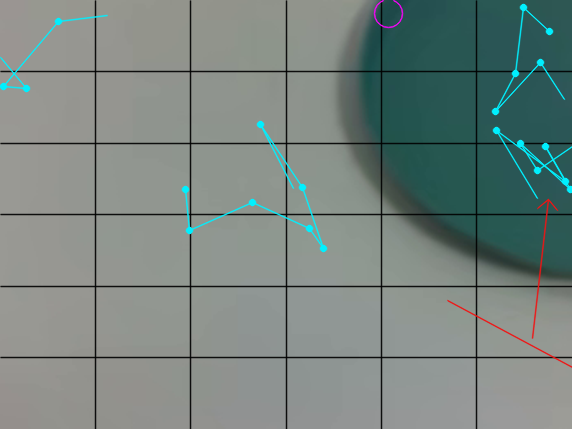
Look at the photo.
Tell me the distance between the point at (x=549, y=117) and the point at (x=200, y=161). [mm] About 165 millimetres.
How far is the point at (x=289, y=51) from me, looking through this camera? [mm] About 507 millimetres.
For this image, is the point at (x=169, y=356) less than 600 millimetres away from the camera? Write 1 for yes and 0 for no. 1
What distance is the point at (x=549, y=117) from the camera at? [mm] About 457 millimetres.
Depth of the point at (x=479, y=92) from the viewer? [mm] About 468 millimetres.
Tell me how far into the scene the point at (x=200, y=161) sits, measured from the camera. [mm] About 473 millimetres.
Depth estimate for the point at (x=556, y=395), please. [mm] About 397 millimetres.
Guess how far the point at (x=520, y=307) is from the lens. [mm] About 420 millimetres.
